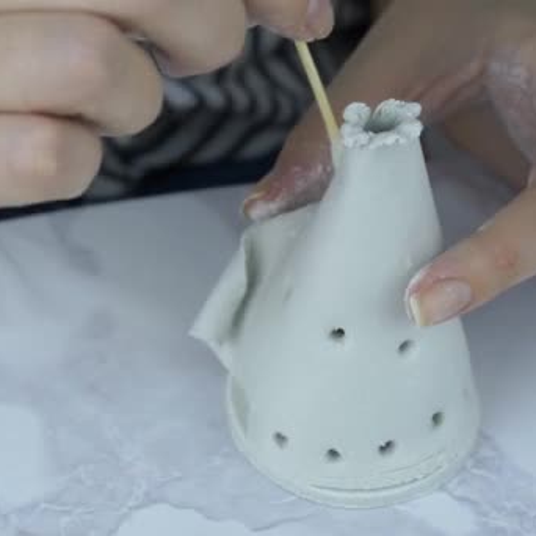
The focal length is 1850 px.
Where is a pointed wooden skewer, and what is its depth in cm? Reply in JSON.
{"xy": [318, 90], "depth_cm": 56.2}
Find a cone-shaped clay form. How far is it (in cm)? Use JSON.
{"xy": [345, 333], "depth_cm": 55.2}
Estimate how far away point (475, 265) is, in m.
0.56
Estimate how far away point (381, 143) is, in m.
0.54
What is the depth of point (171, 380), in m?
0.62
